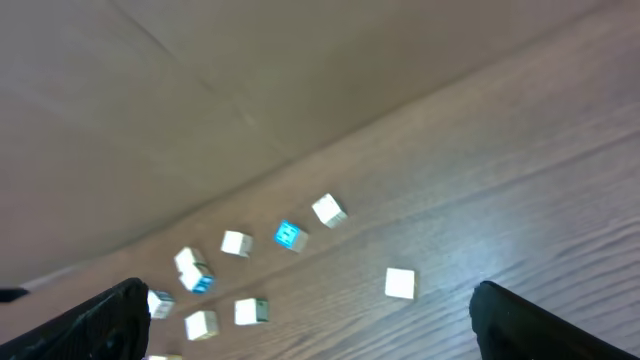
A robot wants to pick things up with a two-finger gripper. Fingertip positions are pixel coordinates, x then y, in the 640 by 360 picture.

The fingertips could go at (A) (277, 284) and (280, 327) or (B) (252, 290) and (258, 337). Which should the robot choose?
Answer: B

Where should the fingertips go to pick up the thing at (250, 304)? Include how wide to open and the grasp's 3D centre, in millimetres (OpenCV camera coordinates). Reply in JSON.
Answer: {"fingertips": [[252, 338], [261, 286]], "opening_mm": 68, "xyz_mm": [-84, 186, 452]}

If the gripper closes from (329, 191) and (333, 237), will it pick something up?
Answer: Yes

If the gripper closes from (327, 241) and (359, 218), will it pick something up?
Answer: No

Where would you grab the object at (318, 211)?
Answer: [[318, 224], [346, 201]]

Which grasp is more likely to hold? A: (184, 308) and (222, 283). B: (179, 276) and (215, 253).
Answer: B

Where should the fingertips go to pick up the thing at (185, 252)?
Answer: [[184, 289], [214, 254]]

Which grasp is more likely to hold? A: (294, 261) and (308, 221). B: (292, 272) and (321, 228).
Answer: A

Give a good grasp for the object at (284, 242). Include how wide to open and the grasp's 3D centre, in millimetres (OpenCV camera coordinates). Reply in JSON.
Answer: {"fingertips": [[282, 254], [303, 219]], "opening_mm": 58, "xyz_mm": [-35, 85, 473]}

